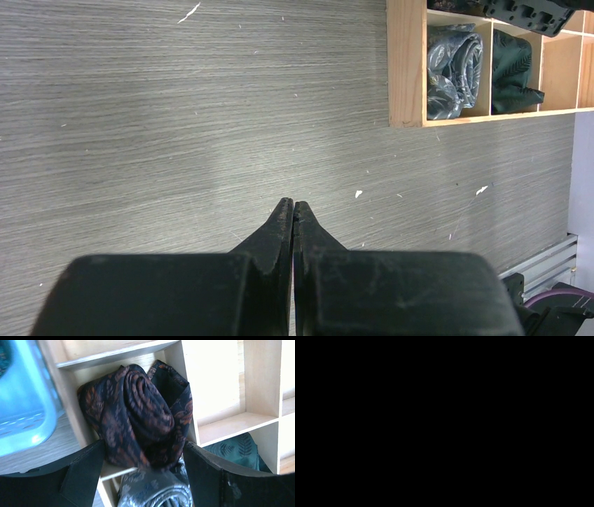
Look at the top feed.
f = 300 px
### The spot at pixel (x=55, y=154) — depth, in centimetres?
21 cm

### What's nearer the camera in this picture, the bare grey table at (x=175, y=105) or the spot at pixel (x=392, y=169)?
the bare grey table at (x=175, y=105)

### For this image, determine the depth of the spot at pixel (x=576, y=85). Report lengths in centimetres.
47 cm

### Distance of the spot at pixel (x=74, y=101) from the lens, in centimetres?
21 cm

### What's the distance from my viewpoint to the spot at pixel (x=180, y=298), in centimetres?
3 cm

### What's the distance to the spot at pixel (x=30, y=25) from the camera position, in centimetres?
20 cm

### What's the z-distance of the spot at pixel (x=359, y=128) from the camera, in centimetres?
33 cm

